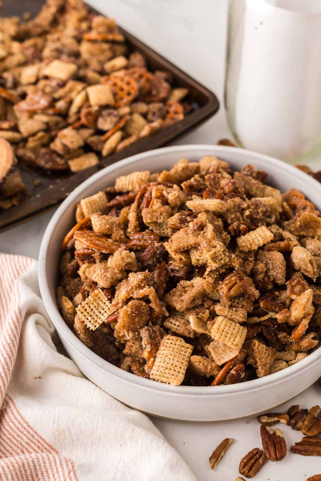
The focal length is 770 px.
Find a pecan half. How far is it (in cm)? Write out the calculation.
Pixel: (97, 241)
Opposite edges: (74, 233), (123, 246)
Span in the image = sqrt((123 - 74)**2 + (246 - 233)**2) = 51 px
Real span ~ 2.6 cm
Depth = focal length * real span / span in the image = 770 * 2.6 / 51 = 39.3 cm
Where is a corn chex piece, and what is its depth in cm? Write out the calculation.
Pixel: (171, 360)
Opposite edges: (164, 382), (179, 337)
Span in the image = sqrt((179 - 164)**2 + (382 - 337)**2) = 47 px
Real span ~ 2.2 cm
Depth = focal length * real span / span in the image = 770 * 2.2 / 47 = 36.0 cm
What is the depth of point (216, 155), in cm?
46.0
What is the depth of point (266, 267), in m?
0.387
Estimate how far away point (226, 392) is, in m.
0.358
